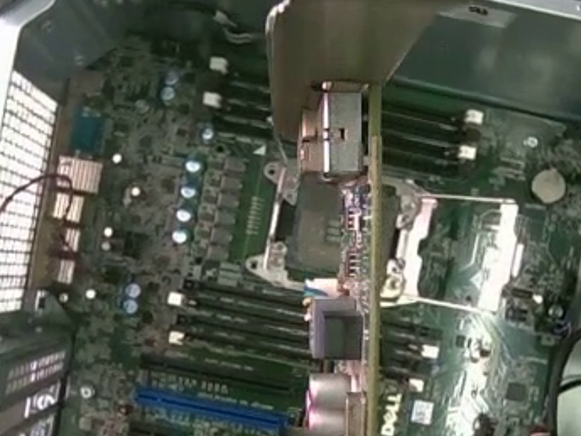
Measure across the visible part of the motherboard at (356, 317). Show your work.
Real size ≈ 30.1 cm
Edges: (49, 291), (563, 336)
Apparent size = √((563 − 49)² + (336 − 291)²) = 516 px
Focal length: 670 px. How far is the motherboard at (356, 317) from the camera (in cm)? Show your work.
Depth = focal length × real size / apparent size = 670 × 30.1 / 516 = 39.1 cm
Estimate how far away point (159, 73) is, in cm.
38.6
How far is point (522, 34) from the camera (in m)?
0.274
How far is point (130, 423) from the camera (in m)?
0.394
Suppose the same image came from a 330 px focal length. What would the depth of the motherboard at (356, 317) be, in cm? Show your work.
Depth = focal length × real size / apparent size = 330 × 30.1 / 516 = 19.2 cm
